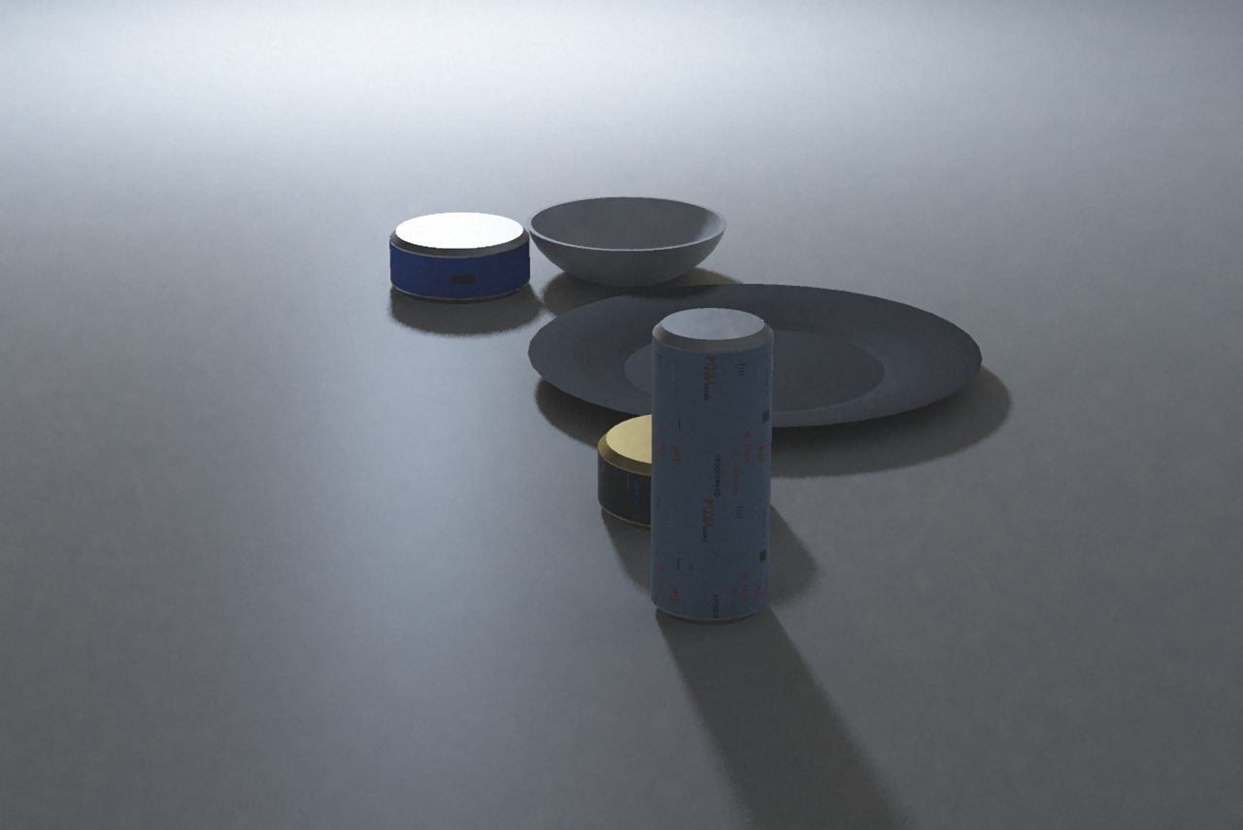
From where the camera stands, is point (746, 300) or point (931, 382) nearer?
point (931, 382)

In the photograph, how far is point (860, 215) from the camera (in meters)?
1.949

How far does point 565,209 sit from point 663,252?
0.116 metres

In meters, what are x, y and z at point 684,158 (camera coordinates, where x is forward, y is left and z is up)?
(2.086, -0.044, 0.181)

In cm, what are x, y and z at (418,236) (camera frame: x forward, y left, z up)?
(177.4, 12.2, 10.7)

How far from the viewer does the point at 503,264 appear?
1761 mm

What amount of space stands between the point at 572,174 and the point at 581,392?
0.500 meters

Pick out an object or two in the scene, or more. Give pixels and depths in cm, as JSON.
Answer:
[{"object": "can", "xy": [459, 258], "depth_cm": 174.9}, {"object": "bowl", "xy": [626, 231], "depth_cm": 186.2}]

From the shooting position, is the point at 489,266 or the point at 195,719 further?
the point at 489,266

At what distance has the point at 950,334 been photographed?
1.664 meters

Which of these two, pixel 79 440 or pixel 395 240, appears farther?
pixel 395 240

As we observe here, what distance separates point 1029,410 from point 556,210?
39.0cm

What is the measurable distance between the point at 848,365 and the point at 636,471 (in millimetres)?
268

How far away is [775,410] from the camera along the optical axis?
5.160ft

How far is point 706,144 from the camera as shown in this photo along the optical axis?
2125mm

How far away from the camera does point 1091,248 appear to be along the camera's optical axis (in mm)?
1877

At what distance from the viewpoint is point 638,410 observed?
1542 millimetres

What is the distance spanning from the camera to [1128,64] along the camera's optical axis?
2.369 meters
